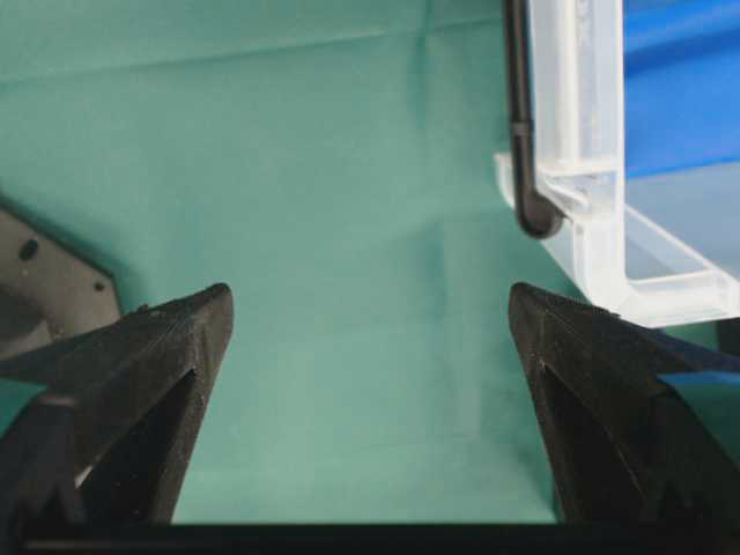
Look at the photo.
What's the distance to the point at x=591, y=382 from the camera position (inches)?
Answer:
4.7 in
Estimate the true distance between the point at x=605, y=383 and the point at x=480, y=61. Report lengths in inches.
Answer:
11.6 in
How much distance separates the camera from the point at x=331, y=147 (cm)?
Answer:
39.2 cm
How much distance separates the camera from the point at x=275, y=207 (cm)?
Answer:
40.1 cm
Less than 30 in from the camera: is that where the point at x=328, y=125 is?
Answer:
Yes
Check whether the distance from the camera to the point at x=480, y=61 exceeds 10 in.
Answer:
Yes
